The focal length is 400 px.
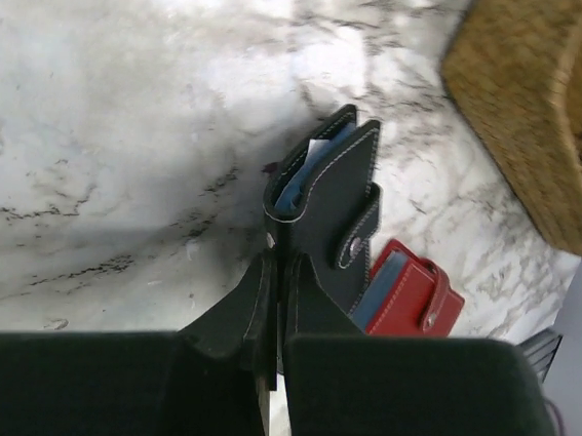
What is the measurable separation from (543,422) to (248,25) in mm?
146

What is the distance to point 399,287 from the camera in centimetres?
23.1

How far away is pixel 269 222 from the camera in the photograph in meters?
0.124

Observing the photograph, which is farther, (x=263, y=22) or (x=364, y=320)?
(x=364, y=320)

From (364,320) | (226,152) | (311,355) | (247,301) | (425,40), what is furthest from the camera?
(364,320)

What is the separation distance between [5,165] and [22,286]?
0.129 feet

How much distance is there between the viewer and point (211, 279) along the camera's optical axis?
0.569 feet

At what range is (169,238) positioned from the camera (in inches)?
6.07

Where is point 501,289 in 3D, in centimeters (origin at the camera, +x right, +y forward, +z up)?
(21.6, 40.6, -7.4)

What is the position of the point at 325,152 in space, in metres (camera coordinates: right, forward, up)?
(0.013, 0.150, 0.025)

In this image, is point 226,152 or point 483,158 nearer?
point 226,152

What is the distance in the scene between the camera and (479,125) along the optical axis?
0.784 ft

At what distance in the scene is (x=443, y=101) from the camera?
23.0cm

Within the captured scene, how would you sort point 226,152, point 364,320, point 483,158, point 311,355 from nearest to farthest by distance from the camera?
point 311,355, point 226,152, point 364,320, point 483,158

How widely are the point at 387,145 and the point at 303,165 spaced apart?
0.089m

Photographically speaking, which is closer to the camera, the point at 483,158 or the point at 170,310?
the point at 170,310

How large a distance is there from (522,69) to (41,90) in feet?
0.634

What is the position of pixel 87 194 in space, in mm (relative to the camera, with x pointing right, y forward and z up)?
(-65, 131, 8)

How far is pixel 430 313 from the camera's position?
0.257 m

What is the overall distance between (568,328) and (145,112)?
715 millimetres

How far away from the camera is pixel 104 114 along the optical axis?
12.5 centimetres

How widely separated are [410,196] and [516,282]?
0.266 m

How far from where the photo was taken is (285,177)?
0.439 ft
